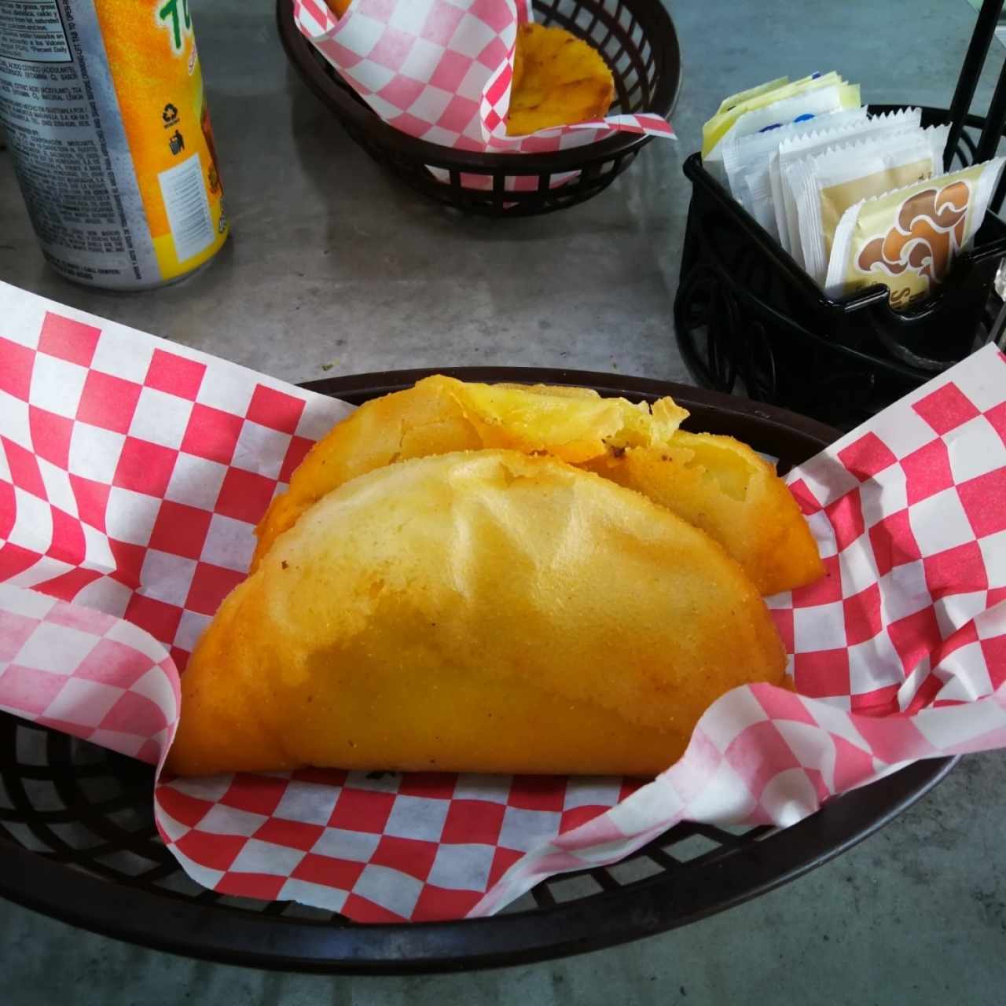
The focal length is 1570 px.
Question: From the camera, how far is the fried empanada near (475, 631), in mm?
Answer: approx. 356 mm

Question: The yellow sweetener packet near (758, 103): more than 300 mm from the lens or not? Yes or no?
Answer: yes

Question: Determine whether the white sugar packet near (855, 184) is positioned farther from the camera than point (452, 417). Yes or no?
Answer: yes

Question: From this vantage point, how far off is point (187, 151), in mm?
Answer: approx. 490 mm

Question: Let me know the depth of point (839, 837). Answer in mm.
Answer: approx. 322 mm

